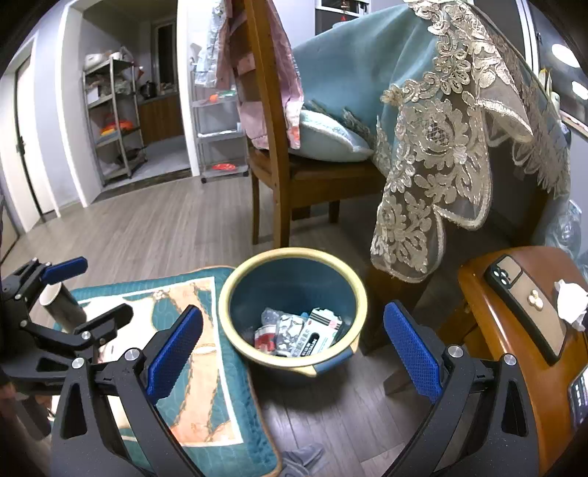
Q1. Looking at this photo, what's the depth of point 383,76 in cm? Just the number.
A1. 26.5

Q2. Looking at this photo, what's the depth of the wooden side table seen at 481,294 in cm? Just the number.
A2. 18.6

Q3. Looking at this photo, what's the depth of point 172,76 in cm? Just the number.
A3. 261.1

Q4. Looking at this photo, what's the depth of point 323,430 in cm? Just the number.
A4. 38.8

Q5. Looking at this photo, what's the depth of point 182,80 in cm? Just the number.
A5. 110.5

Q6. Looking at this photo, what's the depth of point 397,64 in cm? Just the number.
A6. 21.2

